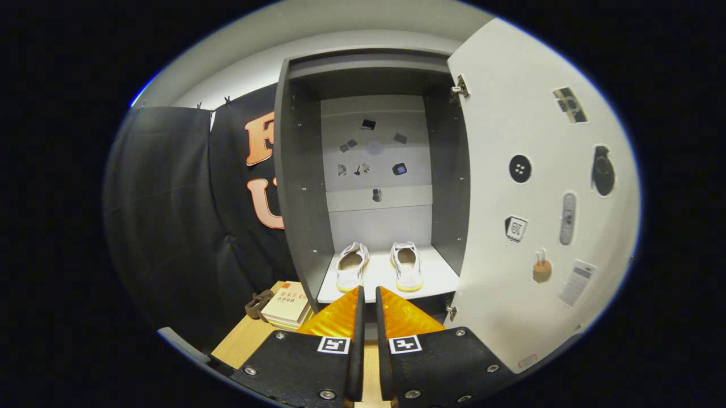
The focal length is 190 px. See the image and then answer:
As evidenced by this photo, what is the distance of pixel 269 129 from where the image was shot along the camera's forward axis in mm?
724

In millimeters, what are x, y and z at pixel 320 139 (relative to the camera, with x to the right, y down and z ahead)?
(-149, -260, 534)

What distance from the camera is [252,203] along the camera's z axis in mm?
804

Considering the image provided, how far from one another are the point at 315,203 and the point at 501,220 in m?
0.401

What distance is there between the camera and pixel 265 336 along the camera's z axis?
0.467m

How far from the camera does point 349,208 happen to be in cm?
59.2

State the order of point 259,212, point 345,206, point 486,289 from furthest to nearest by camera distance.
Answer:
point 259,212, point 345,206, point 486,289

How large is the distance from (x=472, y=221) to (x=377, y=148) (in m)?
0.398

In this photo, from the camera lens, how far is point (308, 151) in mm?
417

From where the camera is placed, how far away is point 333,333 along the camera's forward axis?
7.3 centimetres

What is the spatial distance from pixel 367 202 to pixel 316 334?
0.529 meters

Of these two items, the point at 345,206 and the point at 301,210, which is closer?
the point at 301,210

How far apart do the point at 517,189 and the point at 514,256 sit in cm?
10.1

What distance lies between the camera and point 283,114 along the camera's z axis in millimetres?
262

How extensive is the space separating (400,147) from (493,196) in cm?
40.2

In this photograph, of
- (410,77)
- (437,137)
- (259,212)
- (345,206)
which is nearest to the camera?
(410,77)

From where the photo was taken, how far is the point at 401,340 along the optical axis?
6.2 cm

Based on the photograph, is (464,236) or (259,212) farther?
(259,212)

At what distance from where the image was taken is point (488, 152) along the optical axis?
0.738 feet

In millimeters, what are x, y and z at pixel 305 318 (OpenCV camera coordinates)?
(-223, 443, 535)

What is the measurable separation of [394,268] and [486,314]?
0.922ft

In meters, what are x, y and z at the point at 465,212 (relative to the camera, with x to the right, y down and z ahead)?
(0.200, 0.002, 0.343)

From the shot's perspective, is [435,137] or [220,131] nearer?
[435,137]
